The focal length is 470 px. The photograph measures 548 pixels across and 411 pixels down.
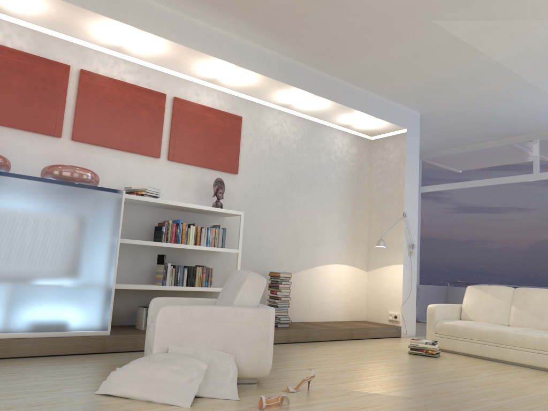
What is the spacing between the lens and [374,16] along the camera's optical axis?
500 centimetres

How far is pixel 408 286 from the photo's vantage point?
730 cm

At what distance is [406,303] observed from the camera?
7.25 meters

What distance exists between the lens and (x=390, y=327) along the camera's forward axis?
6.97m

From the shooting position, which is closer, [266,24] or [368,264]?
[266,24]

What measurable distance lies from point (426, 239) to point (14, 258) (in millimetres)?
11341

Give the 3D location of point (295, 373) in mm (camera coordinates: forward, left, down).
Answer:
(4113, -188, 1454)

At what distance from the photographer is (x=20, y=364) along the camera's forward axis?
3.80 metres

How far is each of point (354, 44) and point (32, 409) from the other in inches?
190

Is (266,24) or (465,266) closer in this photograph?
(266,24)

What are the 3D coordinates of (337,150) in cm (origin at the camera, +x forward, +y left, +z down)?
(756, -101, -87)

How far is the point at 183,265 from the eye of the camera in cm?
533

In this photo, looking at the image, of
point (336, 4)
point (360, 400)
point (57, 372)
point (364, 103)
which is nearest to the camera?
point (360, 400)

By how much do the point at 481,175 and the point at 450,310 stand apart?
810 centimetres

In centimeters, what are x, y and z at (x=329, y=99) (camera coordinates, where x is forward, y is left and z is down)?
(652, -77, -145)

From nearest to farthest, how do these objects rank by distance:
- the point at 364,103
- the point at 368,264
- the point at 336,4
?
the point at 336,4 < the point at 364,103 < the point at 368,264

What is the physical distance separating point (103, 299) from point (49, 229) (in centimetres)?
82

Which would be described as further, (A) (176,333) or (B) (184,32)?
(B) (184,32)

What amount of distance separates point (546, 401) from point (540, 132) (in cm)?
606

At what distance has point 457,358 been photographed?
5454 mm

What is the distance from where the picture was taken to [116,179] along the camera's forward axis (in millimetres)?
5335

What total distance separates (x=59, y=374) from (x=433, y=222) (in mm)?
11589

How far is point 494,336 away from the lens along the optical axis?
5.44 meters
